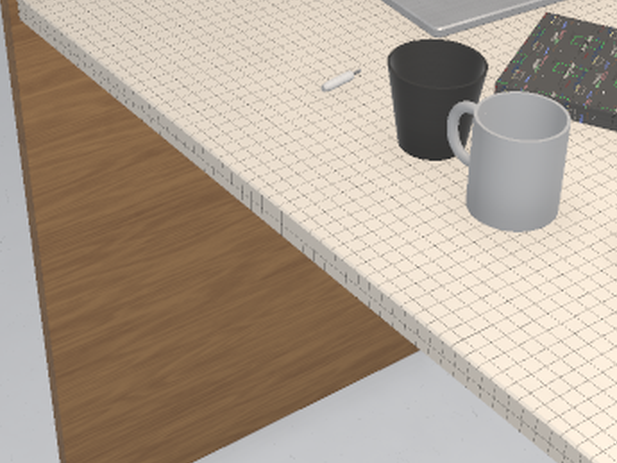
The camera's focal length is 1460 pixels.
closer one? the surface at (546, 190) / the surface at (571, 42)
The surface at (546, 190)

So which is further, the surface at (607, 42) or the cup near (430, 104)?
The surface at (607, 42)

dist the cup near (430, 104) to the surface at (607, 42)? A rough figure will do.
0.3 meters

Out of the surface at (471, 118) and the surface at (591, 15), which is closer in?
The surface at (471, 118)

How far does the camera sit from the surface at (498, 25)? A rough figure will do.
1.5 meters

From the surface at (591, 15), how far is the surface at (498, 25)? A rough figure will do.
0.1 meters

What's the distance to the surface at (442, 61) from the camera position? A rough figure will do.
1.3 meters

